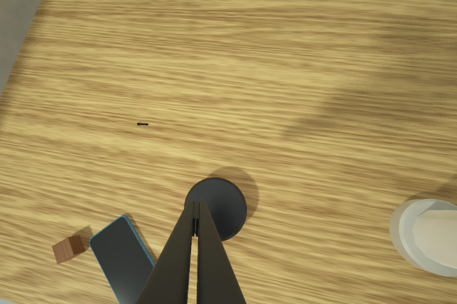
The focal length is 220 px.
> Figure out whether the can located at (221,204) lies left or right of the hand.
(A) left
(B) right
B
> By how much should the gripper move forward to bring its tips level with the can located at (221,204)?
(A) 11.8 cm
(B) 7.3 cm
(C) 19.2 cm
A
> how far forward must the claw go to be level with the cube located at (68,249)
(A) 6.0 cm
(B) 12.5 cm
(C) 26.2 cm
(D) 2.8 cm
B
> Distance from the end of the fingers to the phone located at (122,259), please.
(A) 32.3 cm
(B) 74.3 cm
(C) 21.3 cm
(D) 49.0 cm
C
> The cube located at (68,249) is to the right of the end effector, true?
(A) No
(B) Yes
A
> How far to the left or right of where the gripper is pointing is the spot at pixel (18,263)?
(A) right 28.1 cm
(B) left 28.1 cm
B
